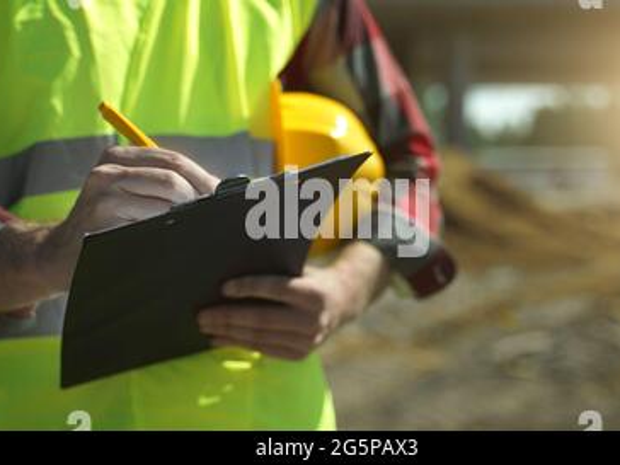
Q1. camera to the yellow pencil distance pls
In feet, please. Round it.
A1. 5

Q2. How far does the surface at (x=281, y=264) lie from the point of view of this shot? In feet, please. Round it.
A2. 5

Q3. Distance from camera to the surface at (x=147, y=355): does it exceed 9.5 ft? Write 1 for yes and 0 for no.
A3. 0

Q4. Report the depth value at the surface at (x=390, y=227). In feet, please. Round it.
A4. 6

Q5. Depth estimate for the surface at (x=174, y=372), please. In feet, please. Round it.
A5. 5

